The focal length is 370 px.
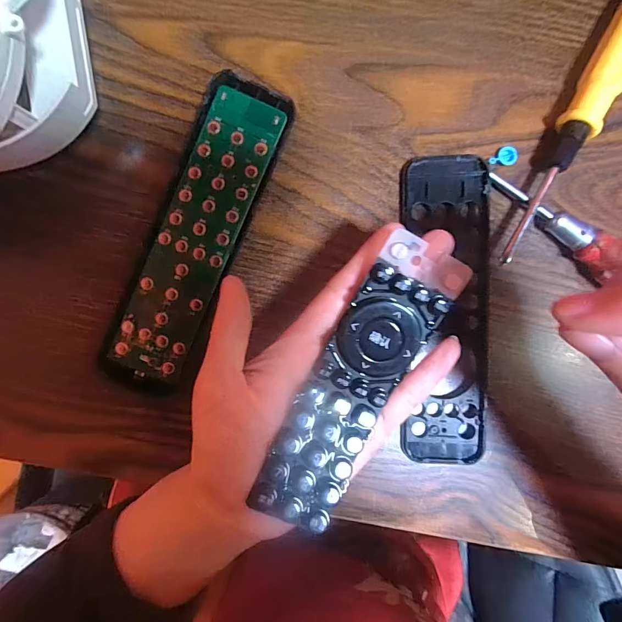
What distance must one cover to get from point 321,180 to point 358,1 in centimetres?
9.6

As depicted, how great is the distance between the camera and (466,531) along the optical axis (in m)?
0.216

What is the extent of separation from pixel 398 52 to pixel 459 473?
0.779 ft

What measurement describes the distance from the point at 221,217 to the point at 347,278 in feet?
0.244

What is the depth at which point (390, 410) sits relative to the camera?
0.170 m

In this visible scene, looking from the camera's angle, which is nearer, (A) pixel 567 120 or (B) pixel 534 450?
(A) pixel 567 120

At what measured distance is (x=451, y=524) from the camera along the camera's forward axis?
21.6cm

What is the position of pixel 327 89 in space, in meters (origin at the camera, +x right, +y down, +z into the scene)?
(0.009, -0.119, 0.202)

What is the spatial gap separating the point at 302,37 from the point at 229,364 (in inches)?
6.93

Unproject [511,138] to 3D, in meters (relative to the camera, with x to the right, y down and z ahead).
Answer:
(0.111, -0.095, 0.206)

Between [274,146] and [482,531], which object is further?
[482,531]

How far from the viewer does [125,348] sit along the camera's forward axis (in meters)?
0.191

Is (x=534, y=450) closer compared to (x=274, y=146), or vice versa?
(x=274, y=146)

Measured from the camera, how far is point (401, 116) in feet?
0.670

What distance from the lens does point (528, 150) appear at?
20.8 centimetres

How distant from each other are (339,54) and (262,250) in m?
0.113

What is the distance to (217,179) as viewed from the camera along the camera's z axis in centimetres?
18.7

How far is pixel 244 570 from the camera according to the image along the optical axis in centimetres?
23.4

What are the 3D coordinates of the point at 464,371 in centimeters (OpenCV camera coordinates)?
(8.7, 3.4, 21.3)

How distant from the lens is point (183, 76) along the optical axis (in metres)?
0.200

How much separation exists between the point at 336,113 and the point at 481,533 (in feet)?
0.824
